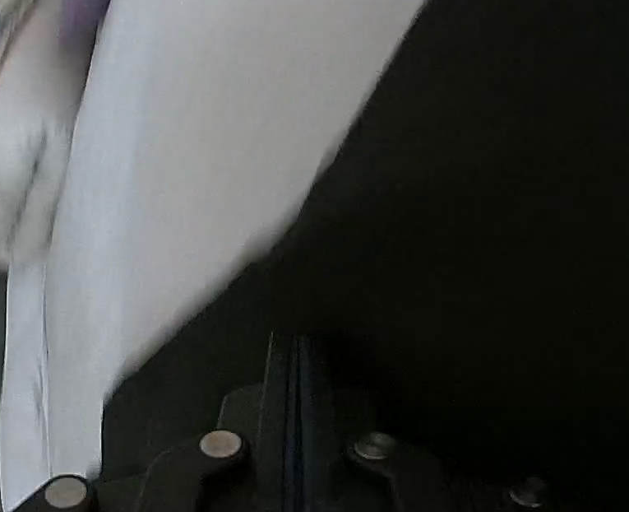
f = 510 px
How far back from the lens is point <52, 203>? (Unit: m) 1.19 m
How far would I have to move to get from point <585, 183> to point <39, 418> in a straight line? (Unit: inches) 57 in
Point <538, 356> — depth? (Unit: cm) 11 cm
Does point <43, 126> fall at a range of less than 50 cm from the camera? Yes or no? no
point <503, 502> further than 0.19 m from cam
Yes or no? no
